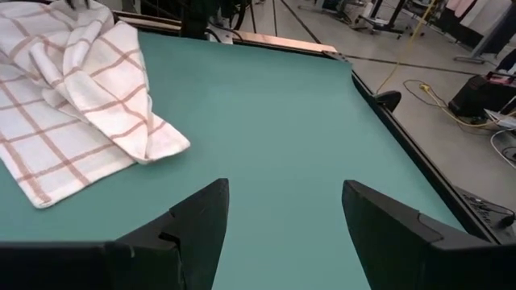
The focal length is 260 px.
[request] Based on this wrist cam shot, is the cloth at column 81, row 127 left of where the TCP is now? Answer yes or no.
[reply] Yes
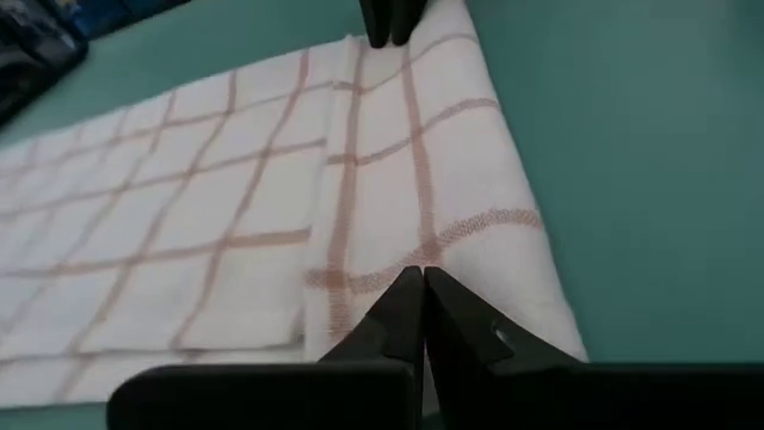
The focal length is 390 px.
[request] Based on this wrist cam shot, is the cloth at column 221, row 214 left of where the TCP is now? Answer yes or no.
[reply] Yes
